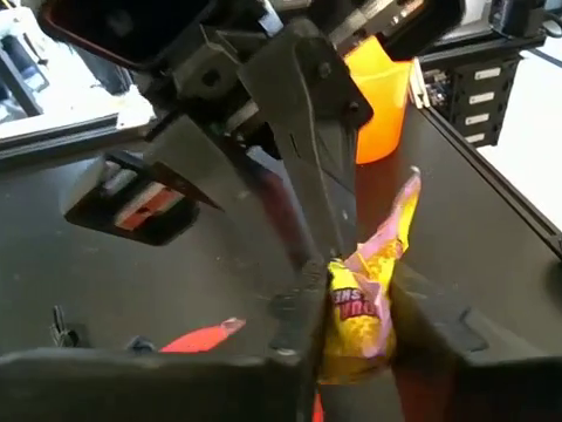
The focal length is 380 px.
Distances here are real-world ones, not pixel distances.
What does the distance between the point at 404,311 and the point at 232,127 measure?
104mm

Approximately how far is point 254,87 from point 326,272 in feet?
0.226

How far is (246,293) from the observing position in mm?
352

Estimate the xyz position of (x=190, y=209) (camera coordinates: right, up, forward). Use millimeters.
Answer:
(-47, 1, 200)

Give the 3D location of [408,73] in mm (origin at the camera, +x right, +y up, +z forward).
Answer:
(138, 149, 403)

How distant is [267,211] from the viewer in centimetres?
13.0

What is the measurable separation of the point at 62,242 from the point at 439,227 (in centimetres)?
41.8

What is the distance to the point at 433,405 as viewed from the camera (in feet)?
0.214

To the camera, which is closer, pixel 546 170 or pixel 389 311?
pixel 389 311

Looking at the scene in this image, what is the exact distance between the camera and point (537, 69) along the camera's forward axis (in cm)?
224.6

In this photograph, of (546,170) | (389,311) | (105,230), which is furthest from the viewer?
(546,170)

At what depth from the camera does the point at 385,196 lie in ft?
1.359

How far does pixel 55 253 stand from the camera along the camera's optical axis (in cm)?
43.9

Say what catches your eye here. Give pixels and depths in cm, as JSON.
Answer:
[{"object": "yellow candy", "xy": [363, 311], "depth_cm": 8.4}]

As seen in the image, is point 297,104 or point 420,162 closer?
point 297,104

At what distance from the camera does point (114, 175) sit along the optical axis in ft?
0.538

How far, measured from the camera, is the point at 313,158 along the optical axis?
0.398ft

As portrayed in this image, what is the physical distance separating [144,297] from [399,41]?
0.316 m
